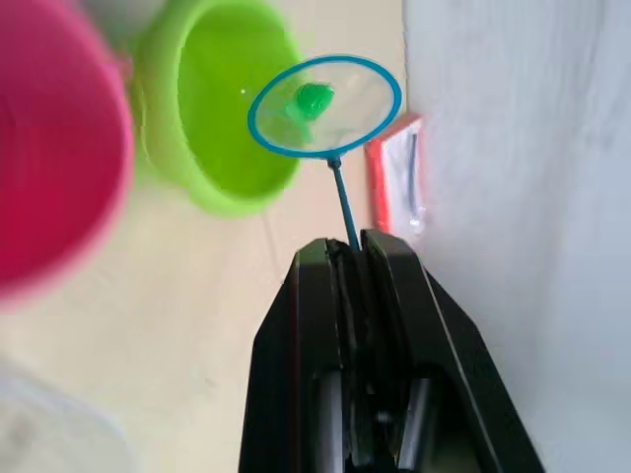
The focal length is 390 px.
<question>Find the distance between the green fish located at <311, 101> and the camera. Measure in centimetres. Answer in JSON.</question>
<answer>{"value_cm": 19.1}</answer>
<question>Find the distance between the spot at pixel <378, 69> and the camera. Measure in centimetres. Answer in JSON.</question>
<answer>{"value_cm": 19.8}</answer>
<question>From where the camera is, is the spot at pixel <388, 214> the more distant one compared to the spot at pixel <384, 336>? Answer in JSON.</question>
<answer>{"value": true}</answer>
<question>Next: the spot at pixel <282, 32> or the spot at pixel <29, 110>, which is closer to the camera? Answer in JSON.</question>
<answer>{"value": "spot at pixel <29, 110>"}</answer>
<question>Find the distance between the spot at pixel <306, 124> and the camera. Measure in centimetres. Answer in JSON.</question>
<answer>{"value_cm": 18.7}</answer>
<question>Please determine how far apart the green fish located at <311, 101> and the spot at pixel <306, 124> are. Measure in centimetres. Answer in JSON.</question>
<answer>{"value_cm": 1.3}</answer>
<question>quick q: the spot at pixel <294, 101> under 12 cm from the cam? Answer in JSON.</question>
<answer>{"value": false}</answer>
